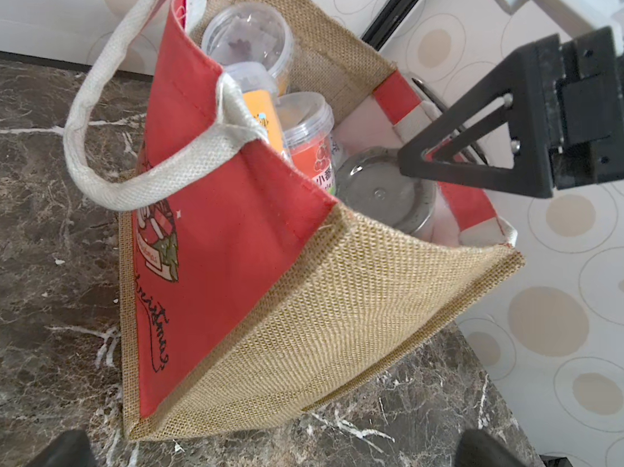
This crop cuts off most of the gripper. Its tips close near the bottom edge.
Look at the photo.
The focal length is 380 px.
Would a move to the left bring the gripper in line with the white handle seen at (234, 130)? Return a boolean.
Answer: True
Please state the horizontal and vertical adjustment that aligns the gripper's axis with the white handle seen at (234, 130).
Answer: 1.6 cm to the left / 5.6 cm up.
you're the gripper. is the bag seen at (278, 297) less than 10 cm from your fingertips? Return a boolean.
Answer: True
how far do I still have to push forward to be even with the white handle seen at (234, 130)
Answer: 9.6 cm.
